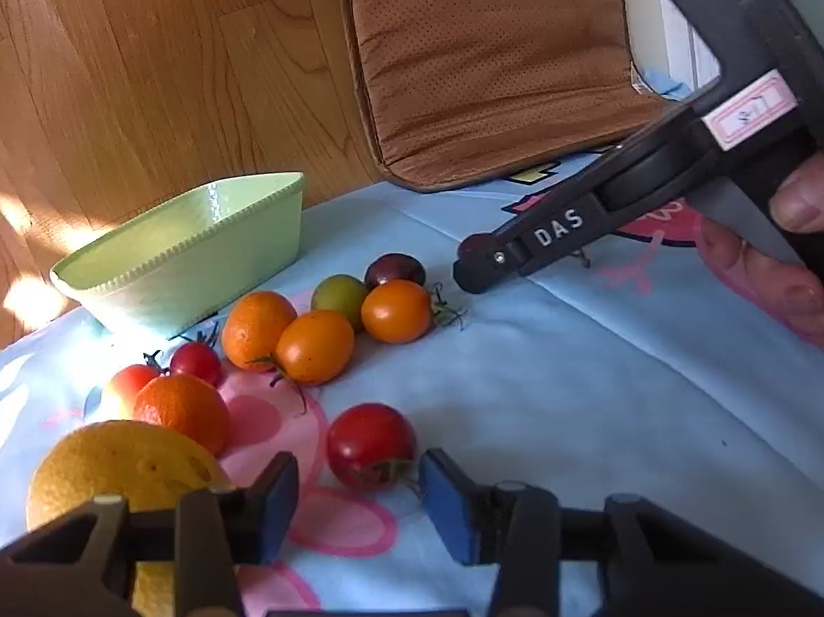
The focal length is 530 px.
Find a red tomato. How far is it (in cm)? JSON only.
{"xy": [371, 441], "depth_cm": 15.5}
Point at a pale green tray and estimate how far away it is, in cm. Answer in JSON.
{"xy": [187, 257], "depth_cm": 28.6}
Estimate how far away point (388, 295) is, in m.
0.229
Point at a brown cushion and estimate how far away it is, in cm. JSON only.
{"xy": [493, 53], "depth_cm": 48.5}
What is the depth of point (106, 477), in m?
0.121
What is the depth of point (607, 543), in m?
0.085
